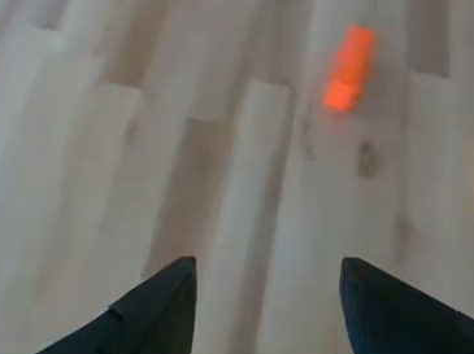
What's the minimum gripper opening that fits around the orange brick? Roughly is fine. 27 millimeters
What distance is the orange brick from the camera at? Roughly is fine. 337 millimeters
The orange brick, length end to end? Roughly is fine. 72 millimeters
